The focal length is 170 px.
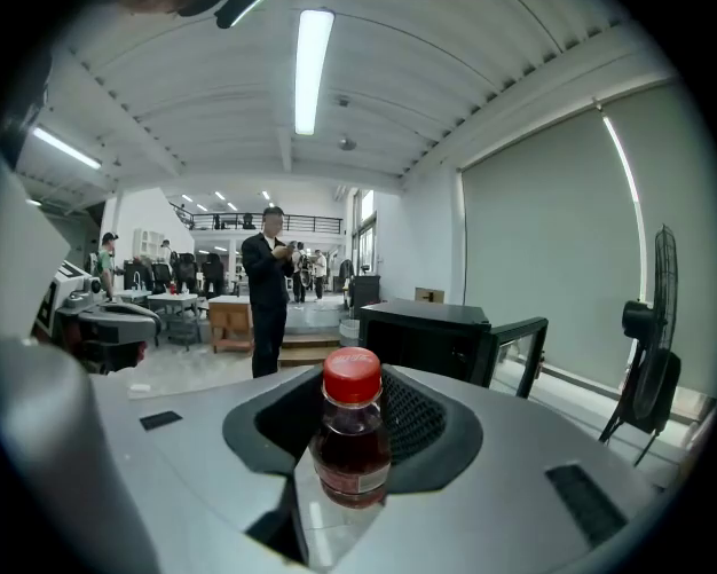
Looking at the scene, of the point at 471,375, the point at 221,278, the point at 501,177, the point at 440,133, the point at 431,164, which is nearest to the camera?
the point at 471,375

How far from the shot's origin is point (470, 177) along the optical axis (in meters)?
1.71

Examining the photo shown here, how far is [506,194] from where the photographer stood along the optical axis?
1.31 meters

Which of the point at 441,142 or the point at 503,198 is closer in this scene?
the point at 503,198

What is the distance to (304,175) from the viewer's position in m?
2.34

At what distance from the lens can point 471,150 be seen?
58.07 inches

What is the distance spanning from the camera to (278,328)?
1.48 meters

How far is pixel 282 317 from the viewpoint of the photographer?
1494 mm

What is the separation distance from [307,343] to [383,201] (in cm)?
331.9

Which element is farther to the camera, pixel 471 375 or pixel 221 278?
pixel 221 278

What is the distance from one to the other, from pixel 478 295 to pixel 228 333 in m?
3.46

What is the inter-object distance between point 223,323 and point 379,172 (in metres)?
3.39

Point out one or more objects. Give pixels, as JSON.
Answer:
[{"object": "soda bottle", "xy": [352, 439]}]

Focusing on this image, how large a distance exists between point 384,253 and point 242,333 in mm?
3098

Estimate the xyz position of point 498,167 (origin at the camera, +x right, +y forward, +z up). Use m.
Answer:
(1.502, 1.320, 1.260)

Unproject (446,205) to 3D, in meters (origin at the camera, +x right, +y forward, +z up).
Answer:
(1.119, 1.949, 1.031)

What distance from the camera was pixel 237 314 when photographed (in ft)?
6.67

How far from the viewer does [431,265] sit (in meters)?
2.30
